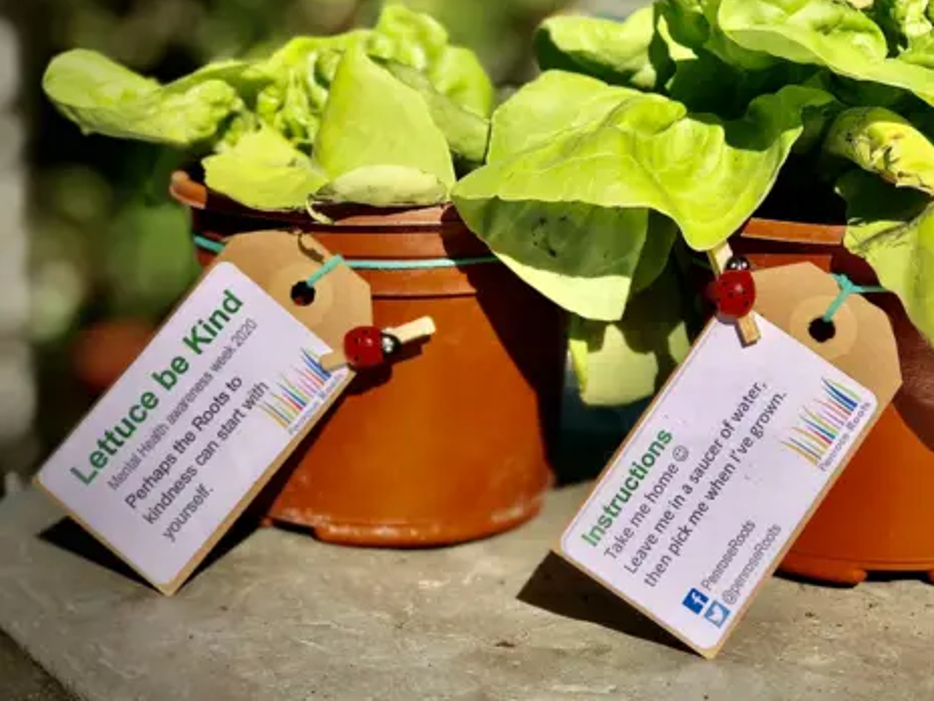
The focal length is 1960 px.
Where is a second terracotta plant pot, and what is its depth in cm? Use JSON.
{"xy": [425, 399], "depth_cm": 49.7}
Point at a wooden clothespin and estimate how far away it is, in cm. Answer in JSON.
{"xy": [377, 345], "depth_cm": 48.1}
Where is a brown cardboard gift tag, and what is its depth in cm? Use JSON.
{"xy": [737, 458], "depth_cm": 45.5}
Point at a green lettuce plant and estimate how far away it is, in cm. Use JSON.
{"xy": [876, 154], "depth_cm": 44.2}
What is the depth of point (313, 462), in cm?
50.4
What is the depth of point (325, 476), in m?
0.504
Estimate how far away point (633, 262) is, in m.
0.468
